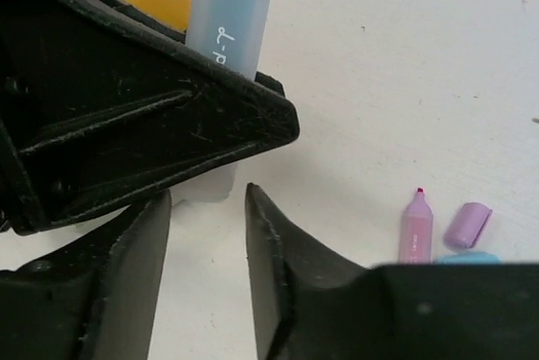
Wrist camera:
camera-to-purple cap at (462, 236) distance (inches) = 13
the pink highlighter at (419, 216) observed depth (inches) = 14
